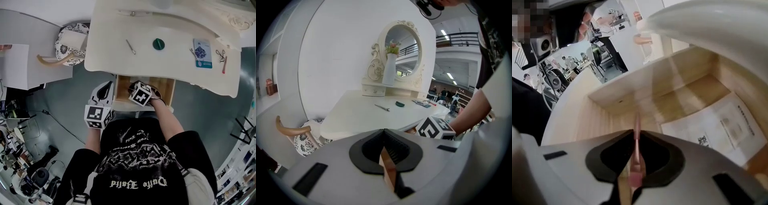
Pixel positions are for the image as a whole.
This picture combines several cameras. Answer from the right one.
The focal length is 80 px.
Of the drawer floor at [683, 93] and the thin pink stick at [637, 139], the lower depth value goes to the thin pink stick.
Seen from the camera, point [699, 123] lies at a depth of 10.2 centimetres.
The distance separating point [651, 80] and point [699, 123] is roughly 10.5 centimetres.
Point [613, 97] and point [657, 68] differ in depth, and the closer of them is point [657, 68].
